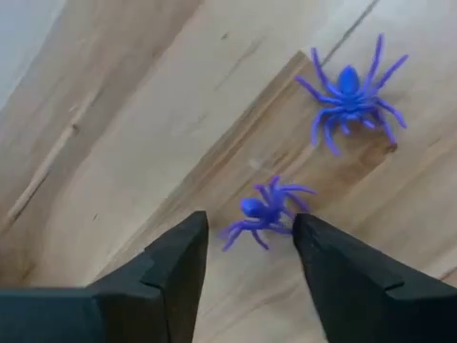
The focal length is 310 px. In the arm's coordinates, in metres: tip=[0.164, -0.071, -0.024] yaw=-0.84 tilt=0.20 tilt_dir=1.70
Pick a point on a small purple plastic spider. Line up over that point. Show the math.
Small purple plastic spider: pixel (262, 210)
Where the gripper would land: (258, 227)
Gap right in the picture ≈ 0.002 m
Gap up in the picture ≈ 0.009 m
Picture right, in the arm's axes = (cos(yaw), sin(yaw)) = (cos(-0.84), sin(-0.84)) = (0.667, -0.745)
Picture up, in the arm's axes = (-sin(yaw), cos(yaw)) = (0.745, 0.667)
Move = gap right × picture right + gap up × picture up = 0.002 × (0.667, -0.745) + 0.009 × (0.745, 0.667) = (0.008, 0.005) m
Target = tip + move = (0.164, -0.071) + (0.008, 0.005) = (0.172, -0.066) m
Distance to move = √(0.008² + 0.005²) = 0.009 m
Already lined up (within 0.02 m)? 0.009 < 0.02, so yes
